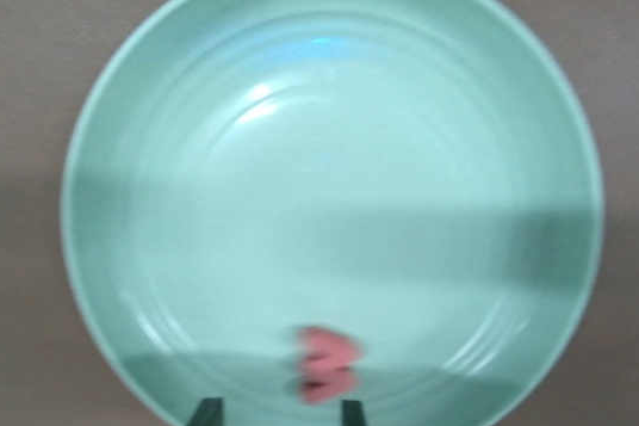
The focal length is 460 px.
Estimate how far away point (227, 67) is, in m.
0.171
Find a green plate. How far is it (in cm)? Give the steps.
Location: (352, 153)
Endpoints: (62, 223), (601, 223)
Span in the image = 601 − 62 = 539 px
Real span ≈ 19.7 cm
Depth = focal length × real span / span in the image = 460 × 19.7 / 539 = 16.8 cm
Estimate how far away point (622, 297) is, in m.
0.196
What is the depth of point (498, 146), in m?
0.172
